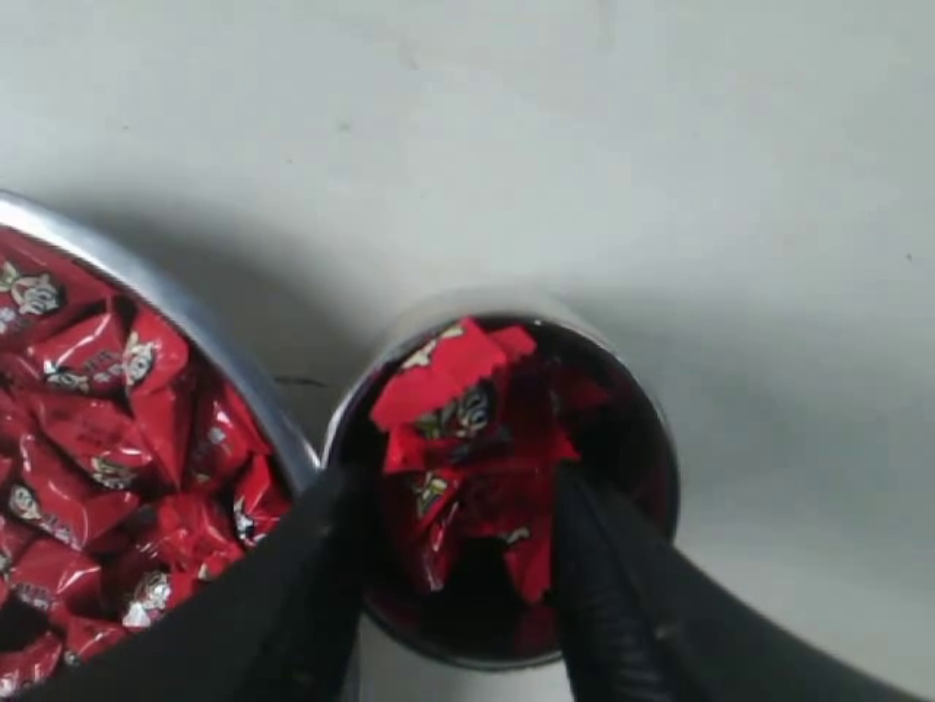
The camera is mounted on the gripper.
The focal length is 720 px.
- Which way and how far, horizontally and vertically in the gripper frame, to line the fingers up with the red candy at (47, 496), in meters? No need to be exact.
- Left by 0.11 meters / down by 0.04 meters.
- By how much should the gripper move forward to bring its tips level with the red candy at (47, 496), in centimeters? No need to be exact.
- 6 centimeters.
